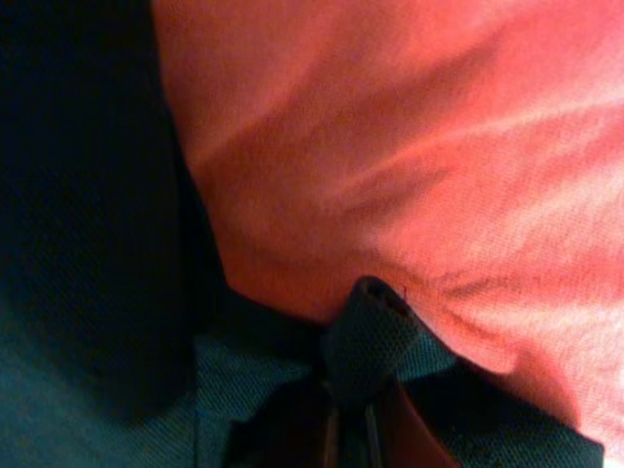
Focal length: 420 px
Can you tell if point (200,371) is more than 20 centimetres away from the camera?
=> no
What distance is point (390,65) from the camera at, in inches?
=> approx. 3.0 inches
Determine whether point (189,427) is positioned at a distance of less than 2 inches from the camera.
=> no
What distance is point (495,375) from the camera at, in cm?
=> approx. 9.8 centimetres
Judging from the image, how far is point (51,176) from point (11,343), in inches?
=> approx. 1.4 inches
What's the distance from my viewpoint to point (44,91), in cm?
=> approx. 7.3 centimetres
